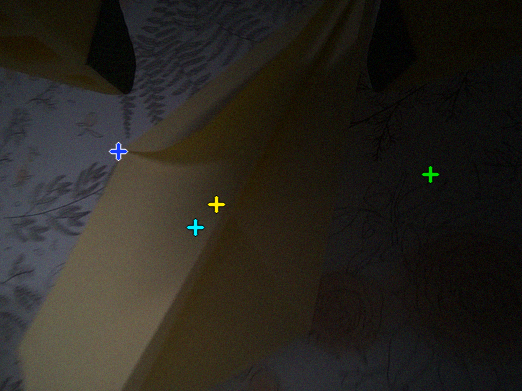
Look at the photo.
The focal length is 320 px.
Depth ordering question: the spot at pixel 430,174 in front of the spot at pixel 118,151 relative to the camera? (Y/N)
Y

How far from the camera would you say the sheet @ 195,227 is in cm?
10.6 cm

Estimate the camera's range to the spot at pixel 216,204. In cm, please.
10.4 cm

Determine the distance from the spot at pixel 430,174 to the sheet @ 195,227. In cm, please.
8.0 cm

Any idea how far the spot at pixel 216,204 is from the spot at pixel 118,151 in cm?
8.5 cm

